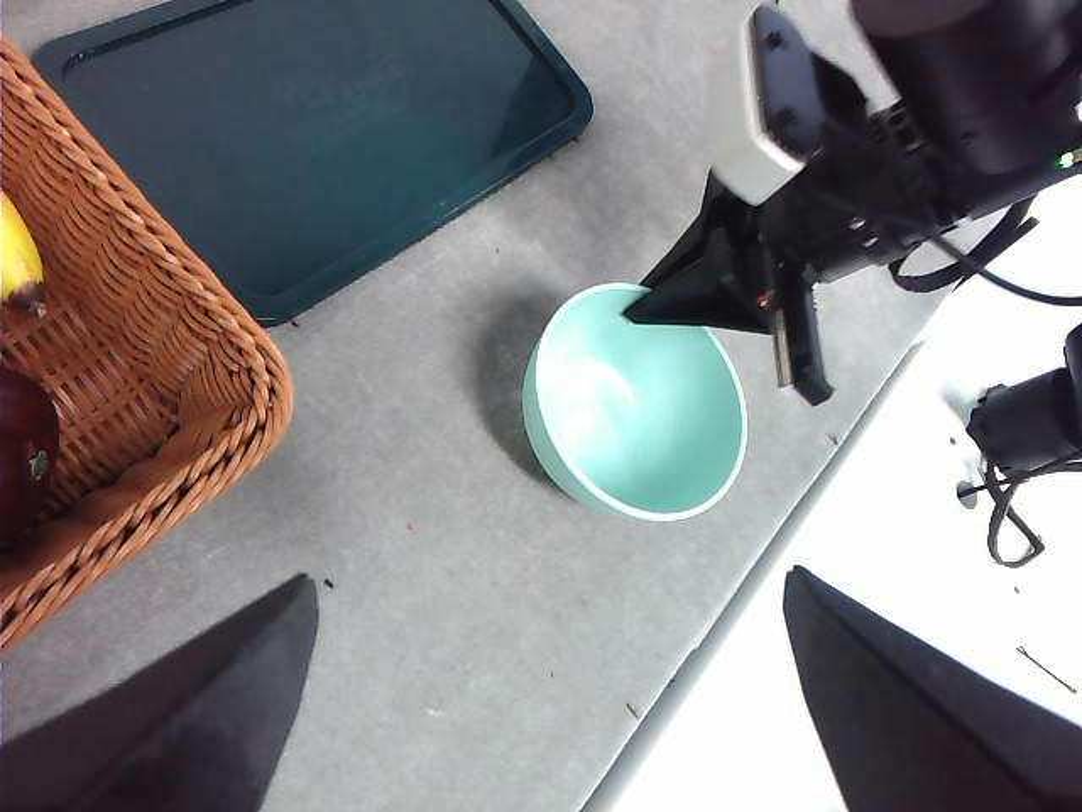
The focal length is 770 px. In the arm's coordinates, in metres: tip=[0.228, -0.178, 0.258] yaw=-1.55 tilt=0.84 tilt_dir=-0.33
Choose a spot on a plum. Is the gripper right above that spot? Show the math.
Plum: pixel (21, 454)
Spot straight below the gripper: (357, 688)
Offset right in the image: about -0.129 m
Offset up in the image: about 0.070 m
Image right, in the arm's axes = (cos(yaw), sin(yaw)) = (cos(-1.55), sin(-1.55)) = (0.021, -1.000)
Image up, in the arm's axes = (-sin(yaw), cos(yaw)) = (1.000, 0.021)
Move = offset right * image right + offset up * image up = -0.129 * (0.021, -1.000) + 0.070 * (1.000, 0.021) = (0.067, 0.130) m
Target = tip + move = (0.228, -0.178) + (0.067, 0.130) = (0.295, -0.048) m
Distance to move = sqrt(0.067^2 + 0.130^2) = 0.146 m
Lined up (within 0.02 m)? 0.146 >= 0.02, so no
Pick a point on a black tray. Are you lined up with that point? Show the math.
Black tray: pixel (323, 137)
Spot straight below the gripper: (357, 688)
Offset right in the image: about -0.045 m
Offset up in the image: about 0.265 m
Image right, in the arm's axes = (cos(yaw), sin(yaw)) = (cos(-1.55), sin(-1.55)) = (0.021, -1.000)
Image up, in the arm's axes = (-sin(yaw), cos(yaw)) = (1.000, 0.021)
Move = offset right * image right + offset up * image up = -0.045 * (0.021, -1.000) + 0.265 * (1.000, 0.021) = (0.264, 0.051) m
Target = tip + move = (0.228, -0.178) + (0.264, 0.051) = (0.492, -0.127) m
Distance to move = sqrt(0.264^2 + 0.051^2) = 0.269 m
Lined up (within 0.02 m)? 0.269 >= 0.02, so no
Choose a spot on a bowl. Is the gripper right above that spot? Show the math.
Bowl: pixel (634, 401)
Spot straight below the gripper: (357, 688)
Offset right in the image: about 0.136 m
Offset up in the image: about 0.152 m
Image right, in the arm's axes = (cos(yaw), sin(yaw)) = (cos(-1.55), sin(-1.55)) = (0.021, -1.000)
Image up, in the arm's axes = (-sin(yaw), cos(yaw)) = (1.000, 0.021)
Move = offset right * image right + offset up * image up = 0.136 * (0.021, -1.000) + 0.152 * (1.000, 0.021) = (0.155, -0.133) m
Target = tip + move = (0.228, -0.178) + (0.155, -0.133) = (0.383, -0.311) m
Distance to move = sqrt(0.155^2 + (-0.133)^2) = 0.204 m
Lined up (within 0.02 m)? 0.204 >= 0.02, so no
